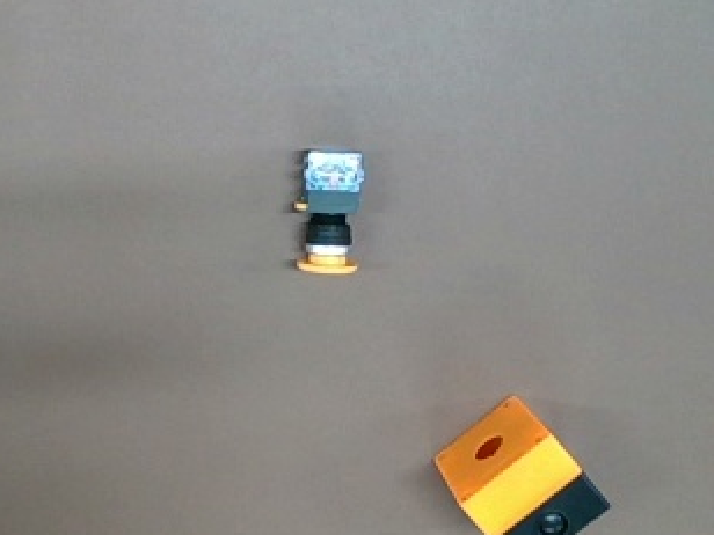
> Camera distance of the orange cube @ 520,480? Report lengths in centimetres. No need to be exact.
The camera is 56 cm from the orange cube @ 520,480.
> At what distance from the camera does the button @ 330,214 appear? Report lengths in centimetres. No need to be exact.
Close to 58 cm.
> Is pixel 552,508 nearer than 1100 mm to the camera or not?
Yes
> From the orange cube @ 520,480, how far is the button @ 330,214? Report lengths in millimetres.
Close to 202 mm.
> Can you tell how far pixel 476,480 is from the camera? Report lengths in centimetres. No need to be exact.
58 cm or so.
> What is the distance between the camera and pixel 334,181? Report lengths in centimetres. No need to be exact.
Close to 56 cm.
